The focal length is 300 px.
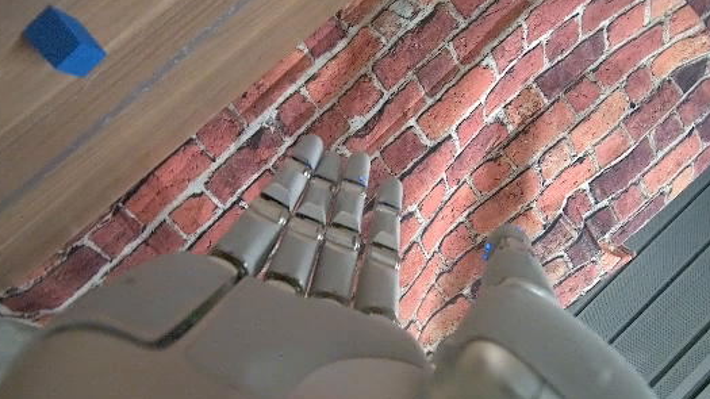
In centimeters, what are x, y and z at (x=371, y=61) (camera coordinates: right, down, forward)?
(3.4, -26.0, 64.7)

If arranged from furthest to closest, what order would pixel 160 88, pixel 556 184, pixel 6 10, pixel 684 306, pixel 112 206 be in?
1. pixel 684 306
2. pixel 556 184
3. pixel 112 206
4. pixel 160 88
5. pixel 6 10

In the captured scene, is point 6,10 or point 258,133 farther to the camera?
point 258,133

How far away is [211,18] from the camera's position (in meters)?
0.340

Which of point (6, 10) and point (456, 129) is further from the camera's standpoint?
point (456, 129)

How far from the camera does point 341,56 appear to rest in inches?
25.90

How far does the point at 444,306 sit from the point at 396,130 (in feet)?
1.403

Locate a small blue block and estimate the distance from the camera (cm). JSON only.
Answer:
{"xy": [64, 41], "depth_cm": 20.4}

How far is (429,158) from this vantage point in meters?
0.652

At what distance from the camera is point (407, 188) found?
2.144ft

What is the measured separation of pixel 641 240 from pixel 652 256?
124 mm

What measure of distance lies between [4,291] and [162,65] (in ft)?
1.727

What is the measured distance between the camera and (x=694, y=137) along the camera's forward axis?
2.585ft

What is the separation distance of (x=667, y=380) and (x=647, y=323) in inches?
9.32

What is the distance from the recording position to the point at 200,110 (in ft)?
1.712

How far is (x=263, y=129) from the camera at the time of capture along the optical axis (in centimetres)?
65.0

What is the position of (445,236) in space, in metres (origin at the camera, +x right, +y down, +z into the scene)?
(0.224, 0.086, 0.739)

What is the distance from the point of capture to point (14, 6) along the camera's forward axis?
18.6 centimetres
